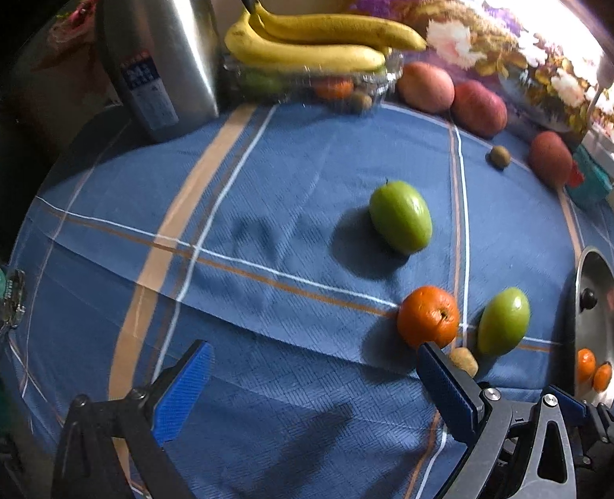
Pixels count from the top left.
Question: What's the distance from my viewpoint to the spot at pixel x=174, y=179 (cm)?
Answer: 19.1

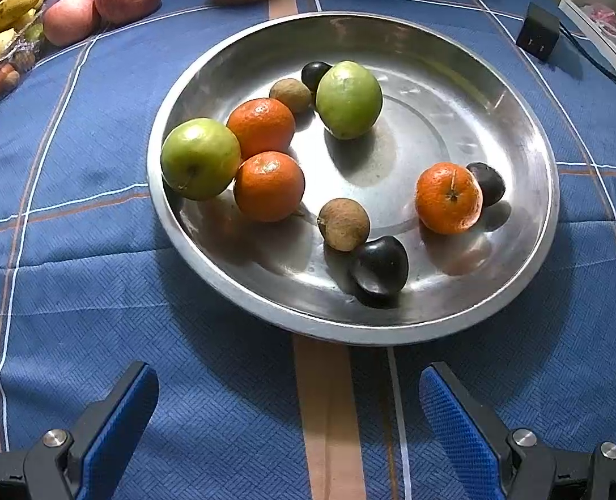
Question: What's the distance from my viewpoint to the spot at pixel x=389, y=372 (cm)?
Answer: 15.1

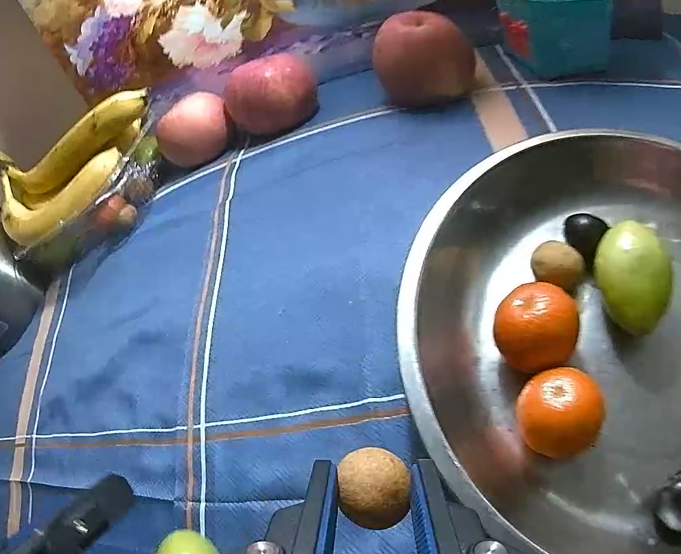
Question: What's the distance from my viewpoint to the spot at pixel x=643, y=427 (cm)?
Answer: 13.9

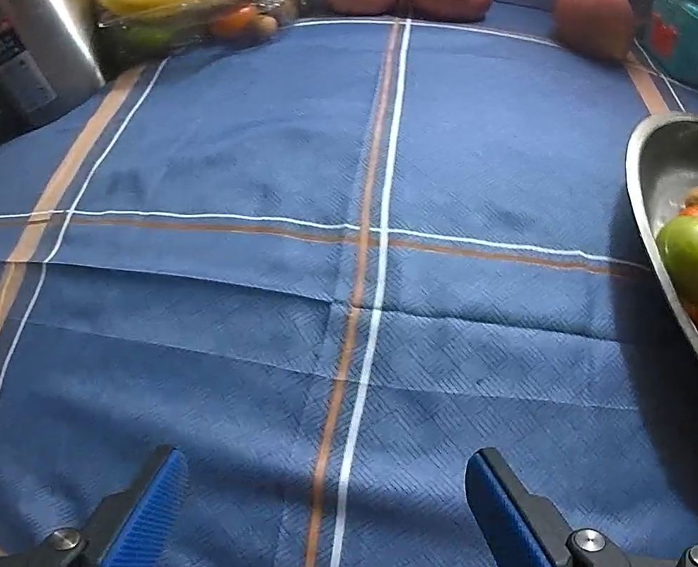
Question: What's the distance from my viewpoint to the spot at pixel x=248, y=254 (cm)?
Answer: 20.9

